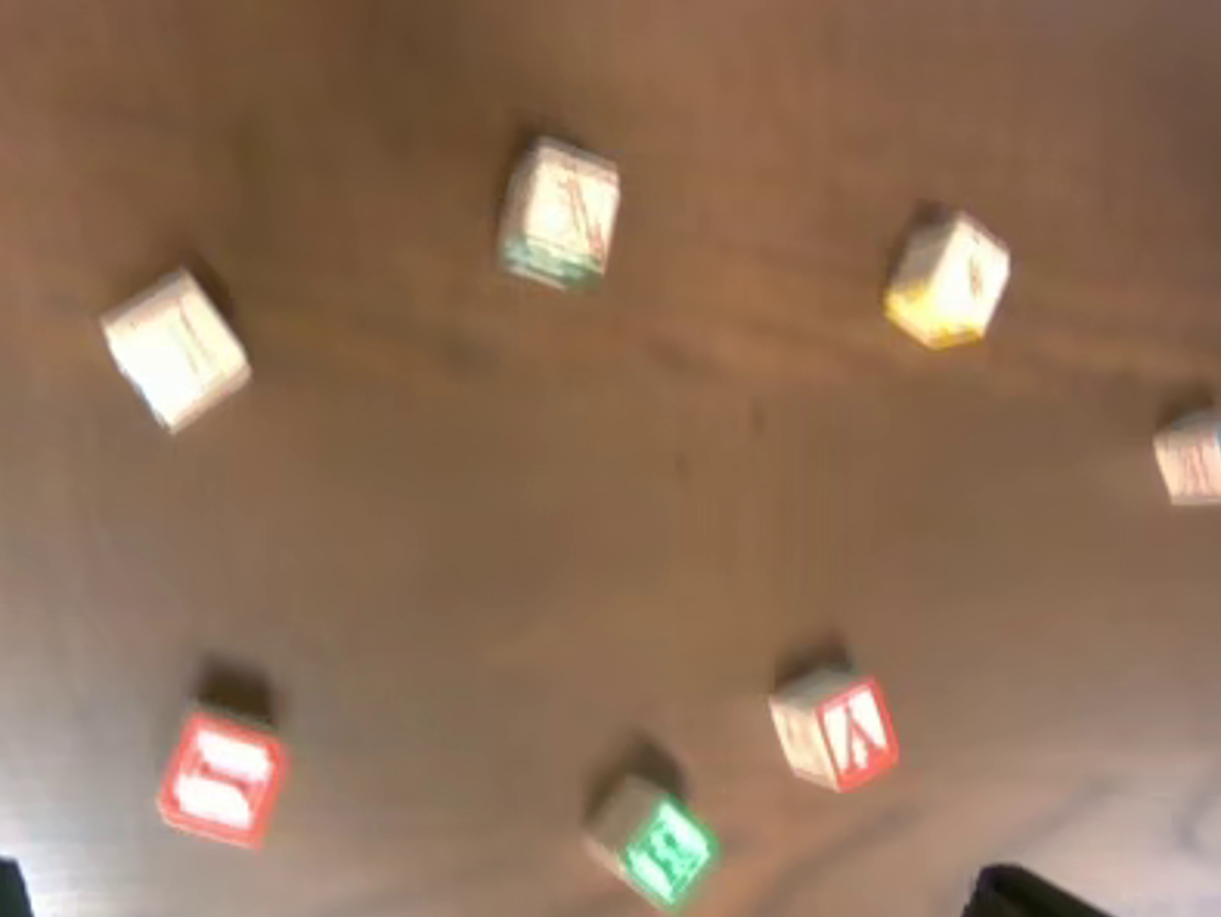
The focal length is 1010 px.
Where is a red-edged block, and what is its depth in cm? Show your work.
Position in the image: (224, 772)
Edge pixels: (205, 834), (242, 722)
Apparent size = √((242 − 205)² + (834 − 722)²) = 118 px
Physical size ≈ 3.5 cm
Depth = focal length × physical size / apparent size = 1010 × 3.5 / 118 = 30.0 cm
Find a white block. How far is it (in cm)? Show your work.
Position in the image: (943, 298)
Edge pixels: (922, 342), (975, 224)
Apparent size = √((975 − 922)² + (342 − 224)²) = 129 px
Physical size ≈ 4.8 cm
Depth = focal length × physical size / apparent size = 1010 × 4.8 / 129 = 37.6 cm
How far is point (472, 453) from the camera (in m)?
0.356
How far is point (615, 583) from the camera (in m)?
0.375
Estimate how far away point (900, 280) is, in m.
0.401
